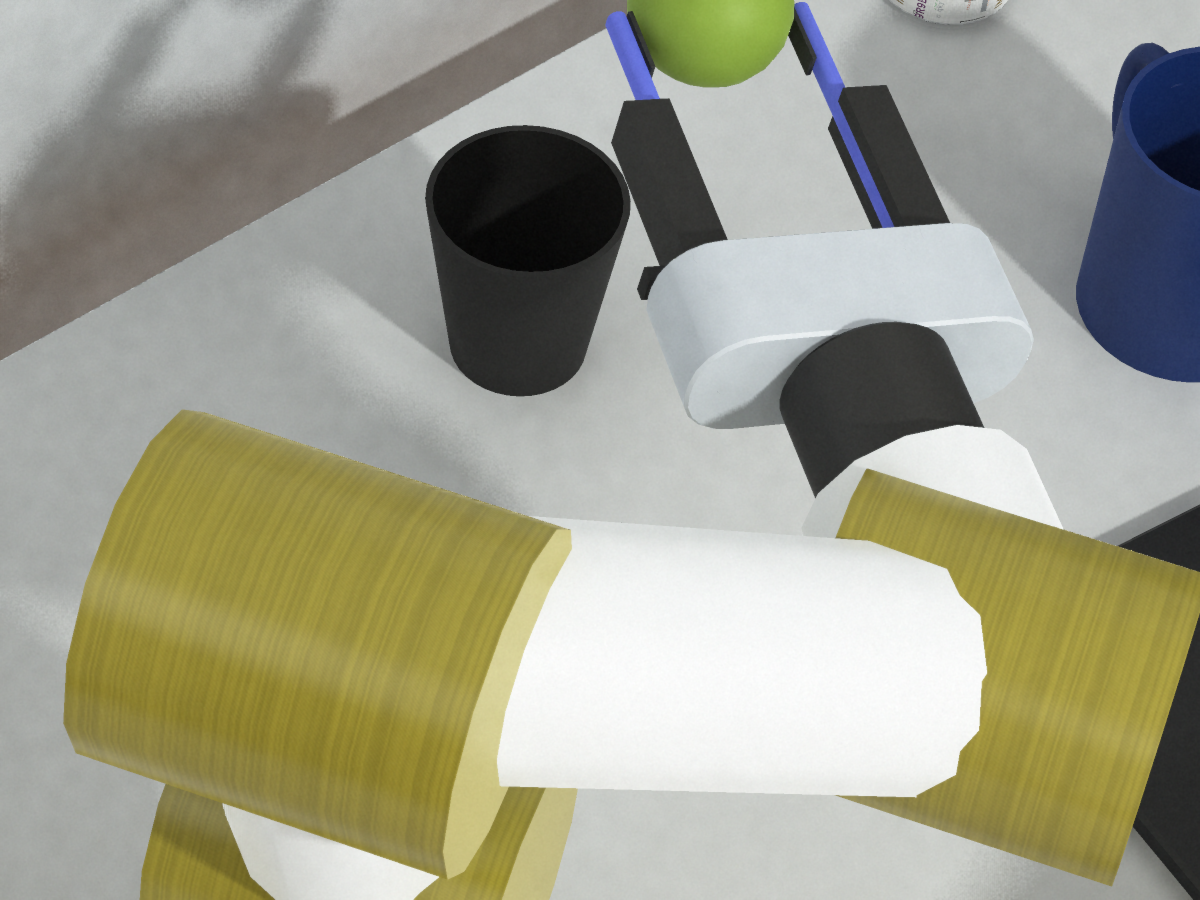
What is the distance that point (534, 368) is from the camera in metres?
1.474

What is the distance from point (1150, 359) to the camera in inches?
59.66

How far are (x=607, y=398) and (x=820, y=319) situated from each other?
331 mm

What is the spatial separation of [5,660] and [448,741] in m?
0.492

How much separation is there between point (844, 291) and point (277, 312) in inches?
15.64

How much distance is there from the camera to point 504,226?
149.8 centimetres

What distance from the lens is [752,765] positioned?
104.2 cm

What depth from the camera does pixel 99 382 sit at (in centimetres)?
148.3

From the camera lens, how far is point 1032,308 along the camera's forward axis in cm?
154.2

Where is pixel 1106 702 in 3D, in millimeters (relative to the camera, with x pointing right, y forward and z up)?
(153, 1065, -76)

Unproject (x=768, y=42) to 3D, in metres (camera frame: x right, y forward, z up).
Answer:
(0.061, 1.272, 0.147)

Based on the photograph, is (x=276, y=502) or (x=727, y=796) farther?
(x=727, y=796)

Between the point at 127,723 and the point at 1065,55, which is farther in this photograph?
the point at 1065,55

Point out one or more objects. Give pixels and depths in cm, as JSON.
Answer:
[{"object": "cup", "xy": [528, 227], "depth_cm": 150.0}]

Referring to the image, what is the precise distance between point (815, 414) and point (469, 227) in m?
0.358

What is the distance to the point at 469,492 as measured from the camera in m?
1.459

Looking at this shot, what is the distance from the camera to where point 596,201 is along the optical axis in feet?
4.826

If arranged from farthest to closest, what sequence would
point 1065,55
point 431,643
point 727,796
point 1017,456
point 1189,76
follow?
point 1065,55 > point 1189,76 > point 727,796 > point 1017,456 > point 431,643
